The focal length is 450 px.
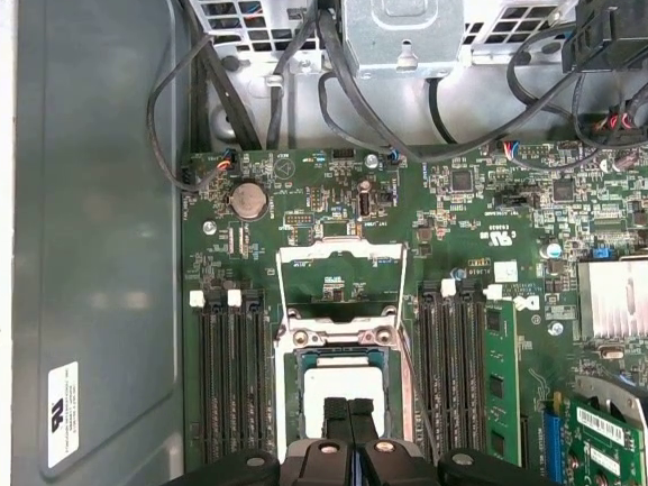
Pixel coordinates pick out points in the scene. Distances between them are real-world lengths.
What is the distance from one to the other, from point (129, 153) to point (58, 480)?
0.432ft

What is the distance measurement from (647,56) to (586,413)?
0.551ft

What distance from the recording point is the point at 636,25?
0.184 m

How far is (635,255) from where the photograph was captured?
0.819ft

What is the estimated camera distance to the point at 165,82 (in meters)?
0.228

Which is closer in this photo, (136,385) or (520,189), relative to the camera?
(136,385)

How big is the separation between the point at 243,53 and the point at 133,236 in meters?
0.137

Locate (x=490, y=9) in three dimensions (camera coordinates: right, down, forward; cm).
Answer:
(8.7, -12.2, 23.2)

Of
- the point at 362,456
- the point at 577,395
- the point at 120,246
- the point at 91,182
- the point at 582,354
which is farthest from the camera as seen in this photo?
the point at 582,354

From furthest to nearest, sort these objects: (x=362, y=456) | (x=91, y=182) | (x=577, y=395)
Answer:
1. (x=577, y=395)
2. (x=91, y=182)
3. (x=362, y=456)

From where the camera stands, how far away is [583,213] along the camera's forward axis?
254 millimetres

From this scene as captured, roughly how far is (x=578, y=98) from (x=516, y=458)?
0.196 m

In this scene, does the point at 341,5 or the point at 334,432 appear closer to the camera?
the point at 334,432

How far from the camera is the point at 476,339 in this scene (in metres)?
0.246

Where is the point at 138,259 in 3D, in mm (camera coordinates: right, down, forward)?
(-86, 8, 207)

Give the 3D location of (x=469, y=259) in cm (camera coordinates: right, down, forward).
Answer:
(8.3, 1.0, 25.4)

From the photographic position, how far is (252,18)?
0.235 meters

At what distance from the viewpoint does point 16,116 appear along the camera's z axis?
0.366ft

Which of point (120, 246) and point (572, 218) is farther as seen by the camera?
point (572, 218)

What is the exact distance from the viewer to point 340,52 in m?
0.190

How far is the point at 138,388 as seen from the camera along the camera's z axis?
200mm

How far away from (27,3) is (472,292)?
22.8cm

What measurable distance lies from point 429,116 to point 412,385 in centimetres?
15.9
